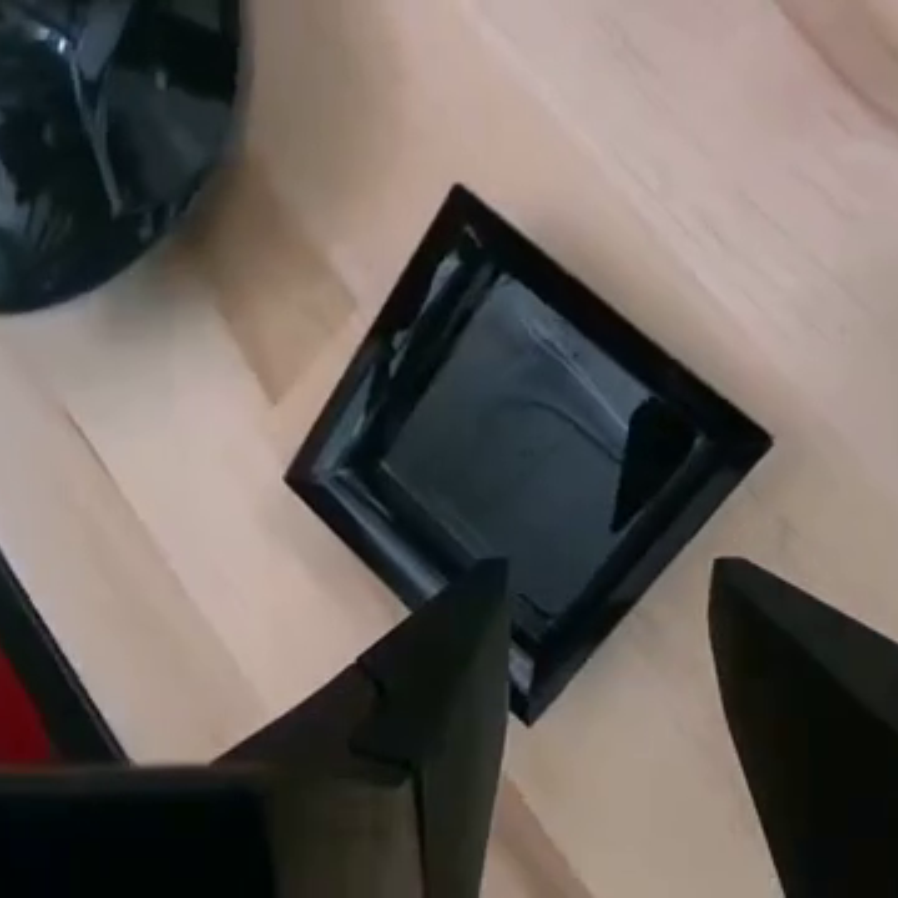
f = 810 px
finger-to-square plate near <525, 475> gap: 0.038 metres
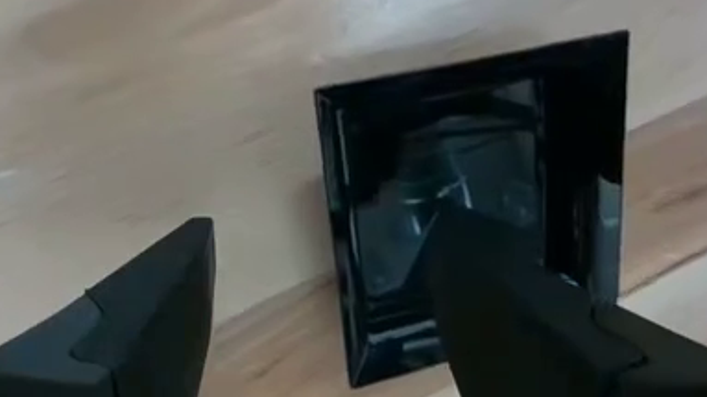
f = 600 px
finger-to-small square black plate near <578, 115> gap: 0.055 metres
